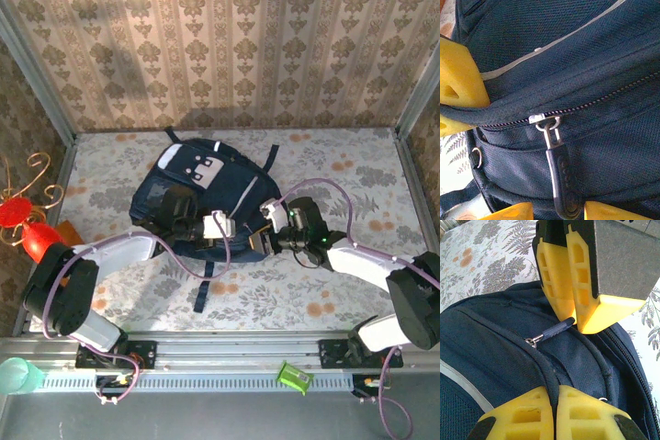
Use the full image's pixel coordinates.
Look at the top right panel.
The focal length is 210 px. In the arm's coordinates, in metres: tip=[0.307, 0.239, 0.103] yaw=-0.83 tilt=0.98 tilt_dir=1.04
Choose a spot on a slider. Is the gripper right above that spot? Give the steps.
Slider: pixel (539, 118)
Going straight down, the gripper lands at: (559, 212)
Gap right in the picture ≈ 0.005 m, ignoring height (the point only appears left of the landing spot because of the viewpoint)
Gap up in the picture ≈ 0.031 m
Picture right, in the arm's axes = (cos(yaw), sin(yaw)) = (cos(-0.83), sin(-0.83)) = (0.675, -0.738)
Picture up, in the arm's axes = (-sin(yaw), cos(yaw)) = (0.738, 0.675)
Move = gap right × picture right + gap up × picture up = 0.005 × (0.675, -0.738) + 0.031 × (0.738, 0.675) = (0.026, 0.017) m
Goal = tip + move = (0.307, 0.239) + (0.026, 0.017) = (0.333, 0.256) m
Length of the move = √(0.026² + 0.017²) = 0.031 m
Lined up (within 0.02 m)? 0.031 ≥ 0.02, so no
